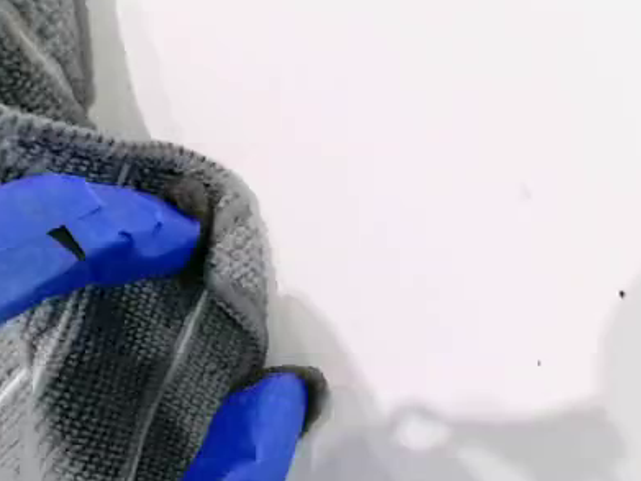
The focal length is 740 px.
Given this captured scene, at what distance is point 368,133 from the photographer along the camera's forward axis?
12.8 cm

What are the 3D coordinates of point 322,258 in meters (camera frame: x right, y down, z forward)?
(0.000, 0.003, 0.136)

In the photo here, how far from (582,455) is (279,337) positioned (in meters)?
0.057

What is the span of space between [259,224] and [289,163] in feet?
0.041

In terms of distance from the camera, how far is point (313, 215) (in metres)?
0.136

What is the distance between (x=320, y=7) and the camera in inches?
5.10

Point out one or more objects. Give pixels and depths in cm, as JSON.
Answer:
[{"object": "towel", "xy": [5, 5], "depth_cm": 14.0}]

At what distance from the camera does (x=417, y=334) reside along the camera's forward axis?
12.9 cm

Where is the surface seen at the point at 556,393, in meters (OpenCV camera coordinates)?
(0.039, 0.025, 0.118)

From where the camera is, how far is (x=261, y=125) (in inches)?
5.43

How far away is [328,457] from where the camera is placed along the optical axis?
0.141 meters

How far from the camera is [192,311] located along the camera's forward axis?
136 millimetres

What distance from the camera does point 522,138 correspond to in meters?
0.116

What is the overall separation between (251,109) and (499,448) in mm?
75

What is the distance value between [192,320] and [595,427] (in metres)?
0.072
